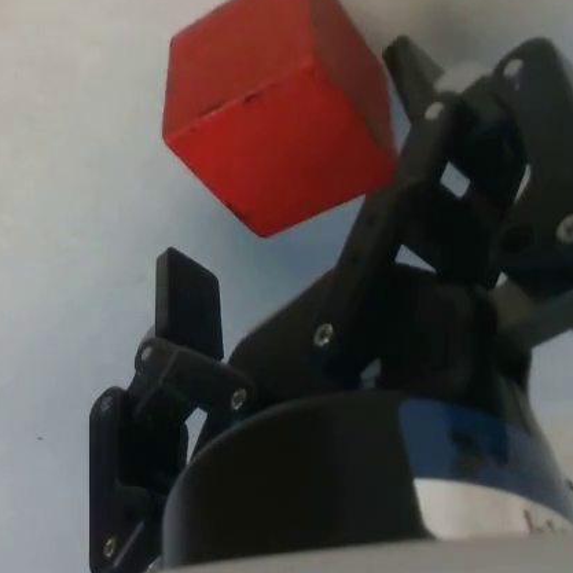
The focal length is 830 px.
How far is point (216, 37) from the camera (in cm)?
23.2
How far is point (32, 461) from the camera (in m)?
0.475
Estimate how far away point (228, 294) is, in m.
0.352
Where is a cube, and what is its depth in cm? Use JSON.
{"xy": [279, 96], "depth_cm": 20.3}
